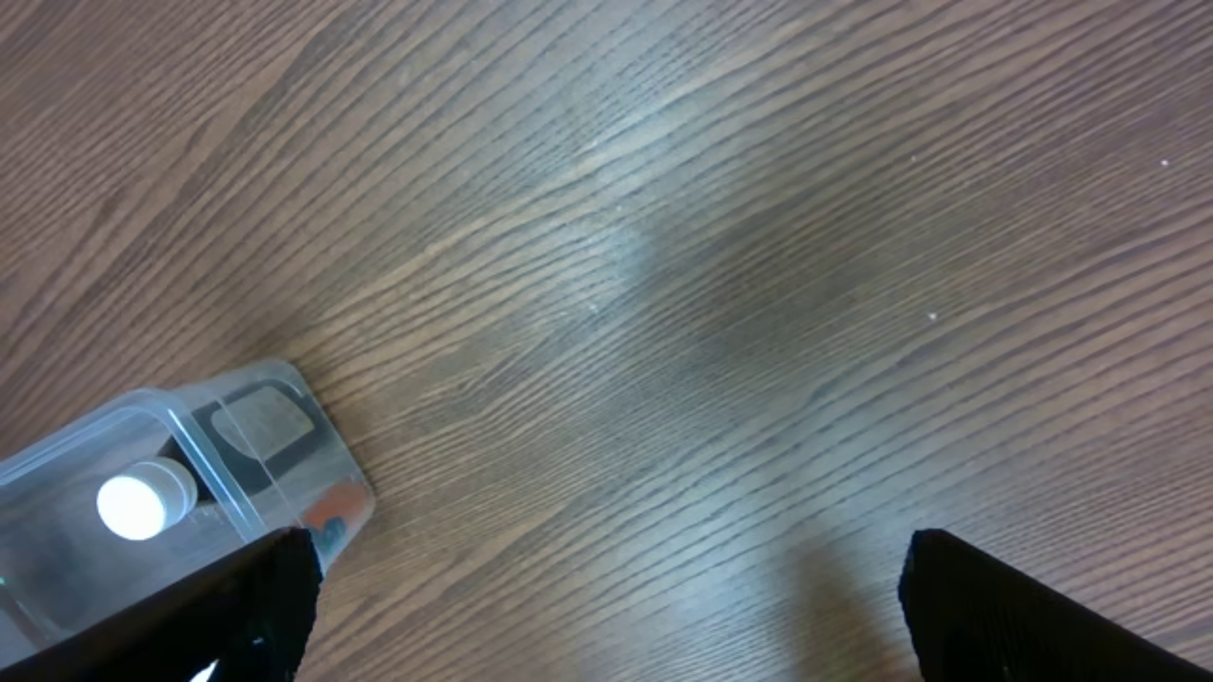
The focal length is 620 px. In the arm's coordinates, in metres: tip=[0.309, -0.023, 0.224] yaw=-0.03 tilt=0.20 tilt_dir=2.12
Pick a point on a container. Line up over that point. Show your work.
Container: pixel (209, 463)
Where the gripper would land: (653, 290)
Offset right in the image ≈ -0.189 m
Offset up in the image ≈ -0.065 m
Image right, in the arm's axes = (cos(yaw), sin(yaw)) = (cos(-0.03), sin(-0.03)) = (1.000, -0.030)
Image up, in the arm's axes = (-sin(yaw), cos(yaw)) = (0.030, 1.000)
Move = offset right × image right + offset up × image up = -0.189 × (1.000, -0.030) + (-0.065) × (0.030, 1.000) = (-0.191, -0.059) m
Target = tip + move = (0.309, -0.023) + (-0.191, -0.059) = (0.118, -0.082) m
Distance to move = √((-0.191)² + (-0.059)²) = 0.200 m
Lined up before the move (within 0.02 m)? 0.200 ≥ 0.02, so no
